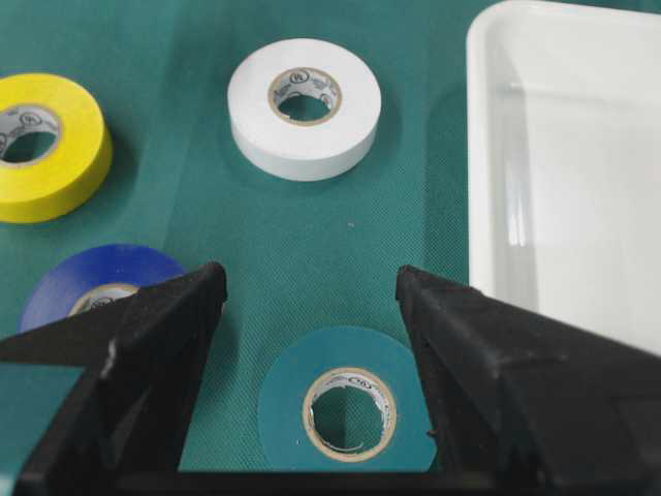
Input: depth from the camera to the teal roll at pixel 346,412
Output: 28.0 cm
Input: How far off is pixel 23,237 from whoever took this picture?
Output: 30.9 cm
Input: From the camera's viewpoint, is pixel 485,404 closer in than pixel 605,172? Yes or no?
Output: Yes
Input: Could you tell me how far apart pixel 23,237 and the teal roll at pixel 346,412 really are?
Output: 16.8 cm
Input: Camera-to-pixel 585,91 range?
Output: 36.5 cm
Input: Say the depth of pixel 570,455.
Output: 7.8 cm
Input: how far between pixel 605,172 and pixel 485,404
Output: 28.1 cm
